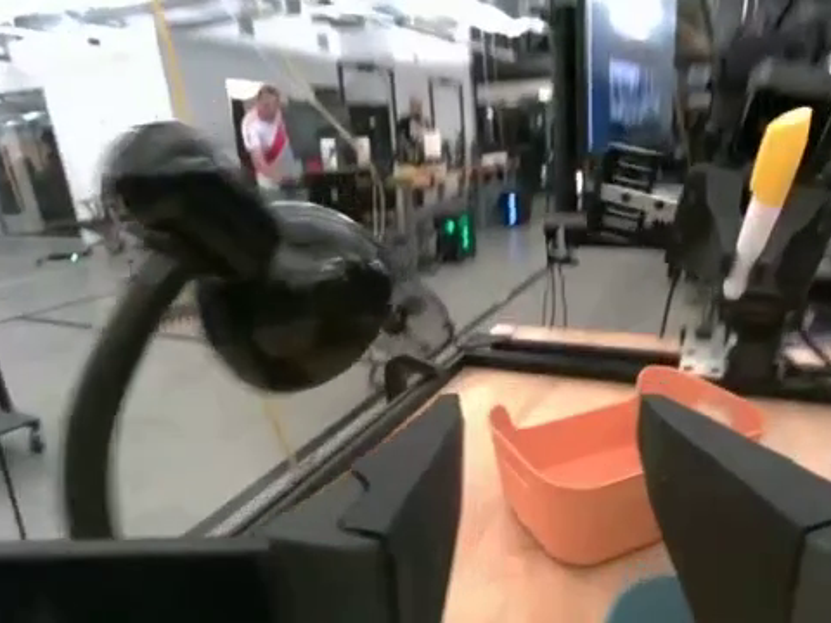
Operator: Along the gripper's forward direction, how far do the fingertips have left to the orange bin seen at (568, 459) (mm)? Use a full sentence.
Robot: Only counting the approach direction, the orange bin seen at (568, 459) is forward of the fingertip plane by 346 mm.
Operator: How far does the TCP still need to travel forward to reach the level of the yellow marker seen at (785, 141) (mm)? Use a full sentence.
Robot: To be level with the yellow marker seen at (785, 141), the gripper must still advance 128 mm.
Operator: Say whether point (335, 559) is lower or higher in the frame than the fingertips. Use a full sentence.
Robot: In the frame, point (335, 559) appears lower than the fingertips.
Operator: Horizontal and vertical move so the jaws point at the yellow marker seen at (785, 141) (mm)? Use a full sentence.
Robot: Aligning the claw with the yellow marker seen at (785, 141) in the gripper's own frame takes 101 mm right and 46 mm up.
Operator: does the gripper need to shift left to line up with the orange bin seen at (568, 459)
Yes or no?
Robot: no
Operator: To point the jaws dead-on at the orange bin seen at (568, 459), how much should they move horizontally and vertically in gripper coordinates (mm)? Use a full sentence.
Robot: To line the gripper up with the orange bin seen at (568, 459) in its own frame, it should move 57 mm right and 244 mm down.
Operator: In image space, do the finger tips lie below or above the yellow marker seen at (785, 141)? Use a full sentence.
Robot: The finger tips appear below the yellow marker seen at (785, 141) in the photo.
